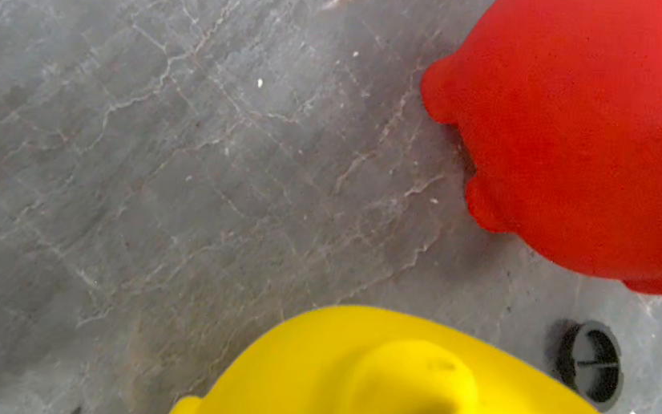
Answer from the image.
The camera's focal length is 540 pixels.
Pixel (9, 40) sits 0.149 m from the camera.
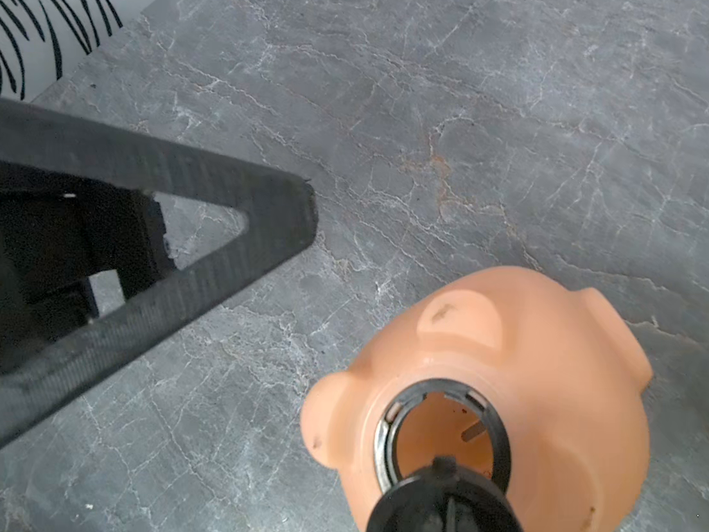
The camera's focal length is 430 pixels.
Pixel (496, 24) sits 0.282 m from the camera.
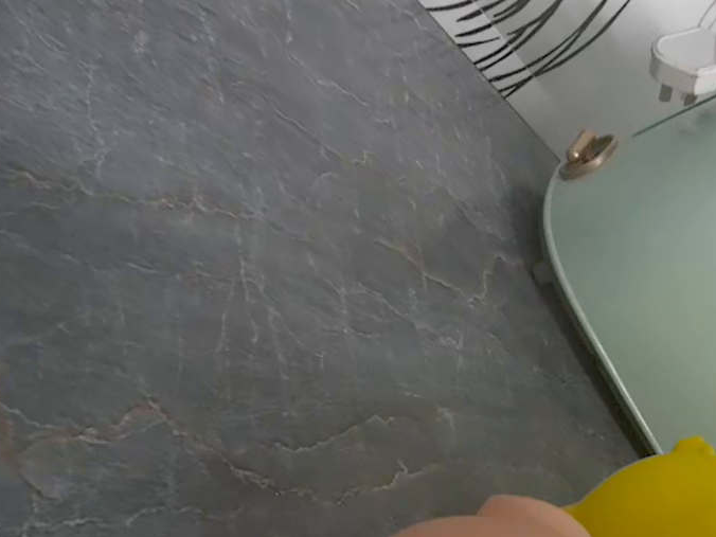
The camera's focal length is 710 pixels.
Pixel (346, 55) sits 0.346 m from the camera.
